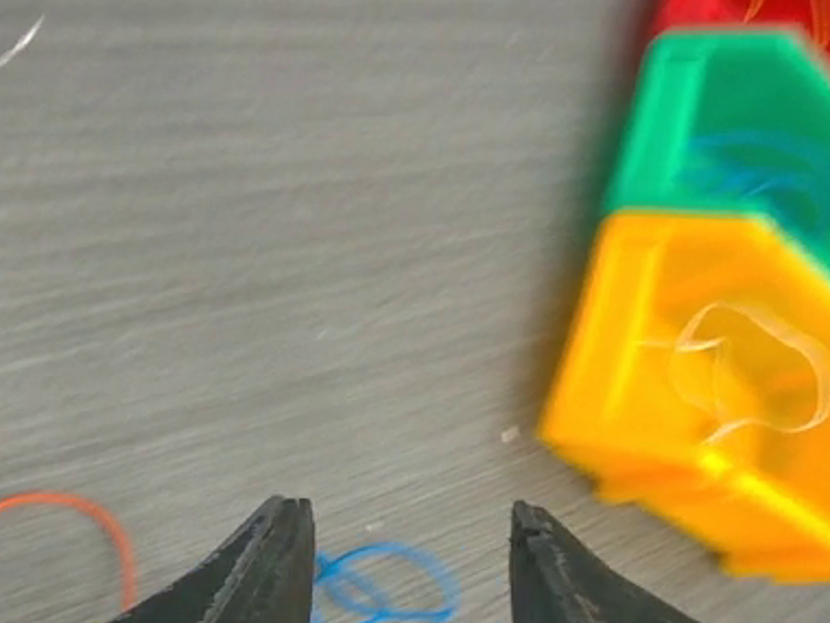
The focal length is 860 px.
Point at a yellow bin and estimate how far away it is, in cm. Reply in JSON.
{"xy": [734, 398], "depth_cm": 46.1}
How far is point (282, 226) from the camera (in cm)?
33.9
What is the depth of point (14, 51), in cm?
29.5
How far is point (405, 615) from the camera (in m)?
0.333
